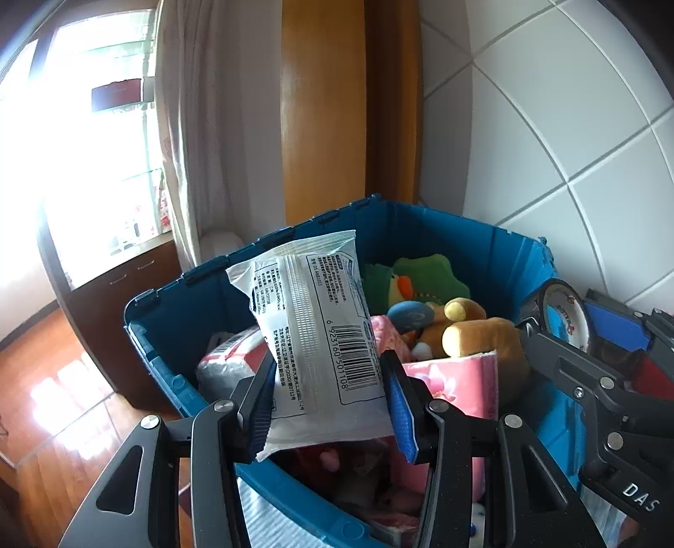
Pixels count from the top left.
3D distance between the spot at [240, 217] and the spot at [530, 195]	130.0 centimeters
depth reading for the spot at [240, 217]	130.3 centimeters
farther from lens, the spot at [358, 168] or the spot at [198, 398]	The spot at [358, 168]
